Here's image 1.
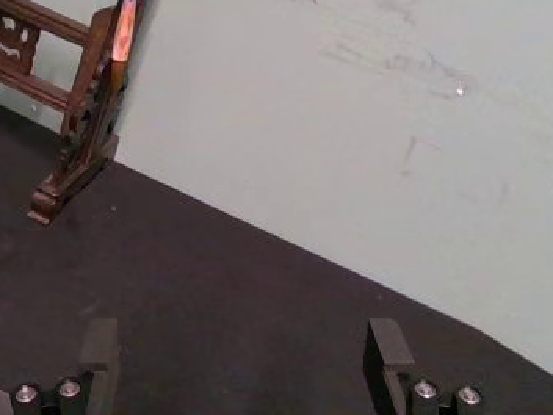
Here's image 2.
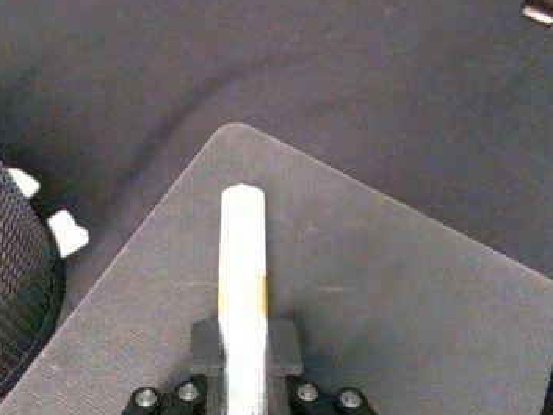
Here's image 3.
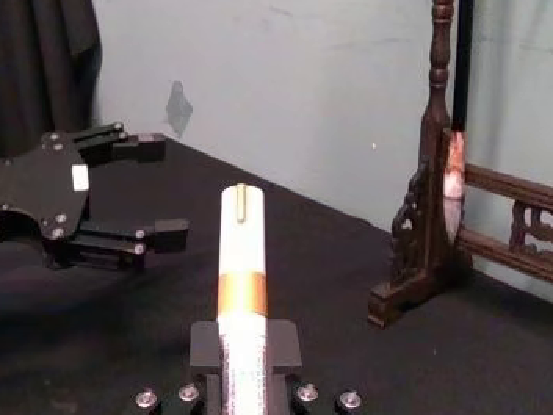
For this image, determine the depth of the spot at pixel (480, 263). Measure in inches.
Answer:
19.0
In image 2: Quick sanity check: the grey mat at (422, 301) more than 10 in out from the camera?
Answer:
No.
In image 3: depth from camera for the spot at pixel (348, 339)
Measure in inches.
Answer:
16.5
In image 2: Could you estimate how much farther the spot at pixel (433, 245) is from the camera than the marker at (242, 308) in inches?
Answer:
1.9
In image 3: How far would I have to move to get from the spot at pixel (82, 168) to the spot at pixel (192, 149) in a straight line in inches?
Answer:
17.8
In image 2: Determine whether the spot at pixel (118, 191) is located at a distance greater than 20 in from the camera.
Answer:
No.
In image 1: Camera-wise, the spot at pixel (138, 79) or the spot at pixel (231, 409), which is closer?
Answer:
spot at pixel (231, 409)
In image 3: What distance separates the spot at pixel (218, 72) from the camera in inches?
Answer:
27.5
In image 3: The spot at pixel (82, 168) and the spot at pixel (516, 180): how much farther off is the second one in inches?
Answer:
2.0
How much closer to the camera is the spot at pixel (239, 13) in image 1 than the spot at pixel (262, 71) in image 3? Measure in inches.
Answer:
10.2
